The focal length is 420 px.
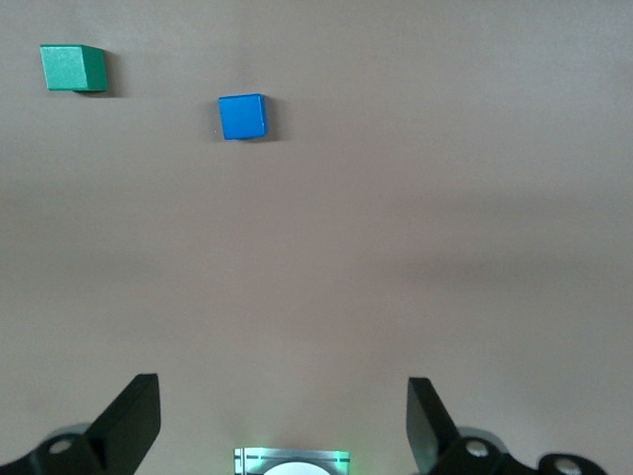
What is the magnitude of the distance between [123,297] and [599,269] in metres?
0.697

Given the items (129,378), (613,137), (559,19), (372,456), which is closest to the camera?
(559,19)

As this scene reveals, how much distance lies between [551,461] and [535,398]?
0.678 metres

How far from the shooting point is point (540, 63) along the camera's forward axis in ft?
1.716

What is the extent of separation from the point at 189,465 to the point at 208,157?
52.8cm

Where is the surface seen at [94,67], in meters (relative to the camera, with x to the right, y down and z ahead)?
(-0.265, -0.203, 0.498)

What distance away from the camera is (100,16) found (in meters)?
0.507

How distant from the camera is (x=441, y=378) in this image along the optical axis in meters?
0.665

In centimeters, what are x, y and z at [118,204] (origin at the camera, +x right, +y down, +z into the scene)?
(-27.4, -4.5, 58.0)

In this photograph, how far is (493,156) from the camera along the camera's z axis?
0.559 m

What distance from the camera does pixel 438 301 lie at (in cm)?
62.4

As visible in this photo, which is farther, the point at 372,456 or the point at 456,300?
the point at 372,456

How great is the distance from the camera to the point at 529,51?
1.702 ft

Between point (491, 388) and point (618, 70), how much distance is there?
0.484 m

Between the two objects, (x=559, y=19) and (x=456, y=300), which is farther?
(x=456, y=300)

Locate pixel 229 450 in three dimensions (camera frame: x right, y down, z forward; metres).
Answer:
(-0.146, 0.359, 0.712)

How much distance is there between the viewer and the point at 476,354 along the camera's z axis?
0.651 meters

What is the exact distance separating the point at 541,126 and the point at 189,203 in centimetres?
48.0

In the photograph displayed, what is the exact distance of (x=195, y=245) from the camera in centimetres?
59.9

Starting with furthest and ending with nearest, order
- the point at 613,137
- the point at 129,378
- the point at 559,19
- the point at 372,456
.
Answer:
1. the point at 372,456
2. the point at 129,378
3. the point at 613,137
4. the point at 559,19

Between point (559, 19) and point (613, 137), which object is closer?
point (559, 19)

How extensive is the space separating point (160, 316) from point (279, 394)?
224 mm

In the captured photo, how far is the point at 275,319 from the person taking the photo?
0.634 m
